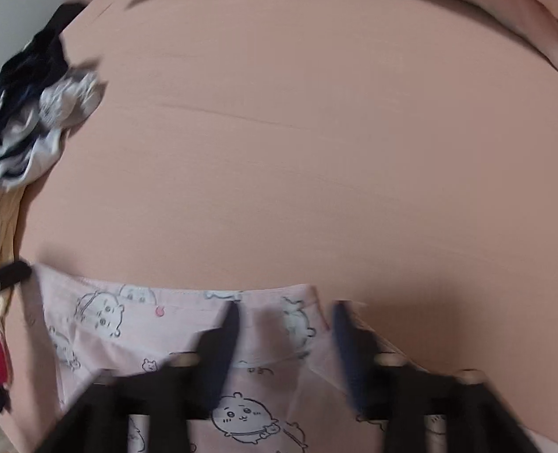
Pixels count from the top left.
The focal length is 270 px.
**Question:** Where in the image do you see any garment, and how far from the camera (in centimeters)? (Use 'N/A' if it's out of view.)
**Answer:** (112, 314), 17 cm

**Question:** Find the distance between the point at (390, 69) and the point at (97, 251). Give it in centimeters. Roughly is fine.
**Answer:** 28 cm

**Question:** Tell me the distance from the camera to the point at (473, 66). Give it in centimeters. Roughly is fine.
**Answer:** 17 cm

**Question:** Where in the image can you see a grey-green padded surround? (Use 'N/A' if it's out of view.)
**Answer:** N/A

